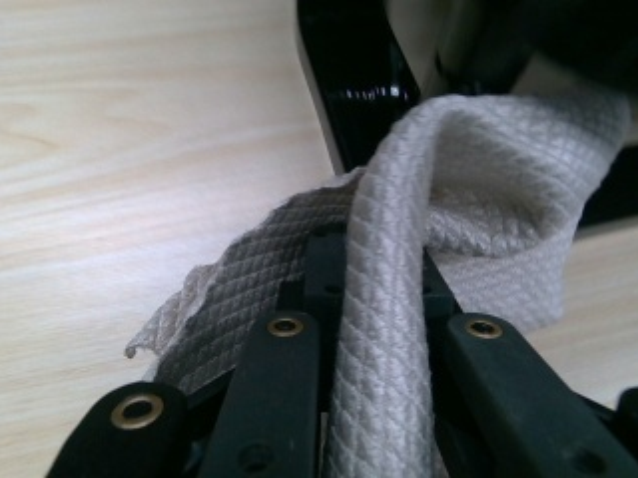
Looking at the surface at (294, 56) and the surface at (355, 321), the camera sits closer to the surface at (355, 321).
From the lens, the surface at (329, 222) is about 109 mm away.
Measured point to point, the surface at (433, 106) and the surface at (294, 56) are 113 mm apart.
From where the picture was taken, the surface at (433, 106) is about 93 mm away.
Between the surface at (487, 150) and the surface at (351, 453), the one more in the foreground is the surface at (351, 453).
From the lens, the surface at (475, 355) is about 66 mm away.
The vector from the surface at (487, 150) to the surface at (329, 222) has a length of 40 mm.
